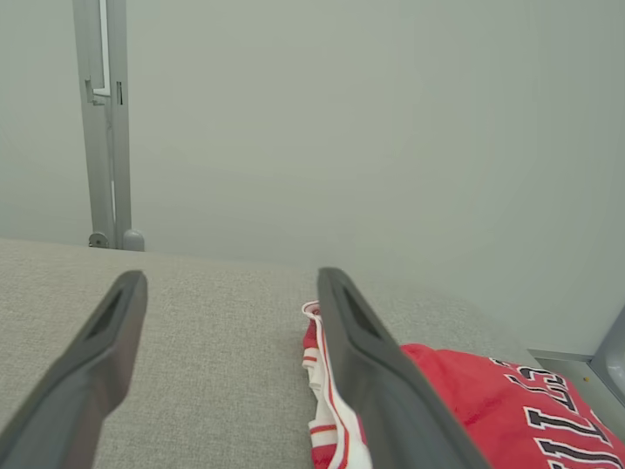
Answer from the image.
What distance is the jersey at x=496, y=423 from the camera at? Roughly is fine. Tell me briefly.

Approximately 29 centimeters.

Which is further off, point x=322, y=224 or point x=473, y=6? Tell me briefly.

Point x=322, y=224 is farther.

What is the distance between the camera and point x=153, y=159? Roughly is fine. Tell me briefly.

Maybe 70 centimeters.

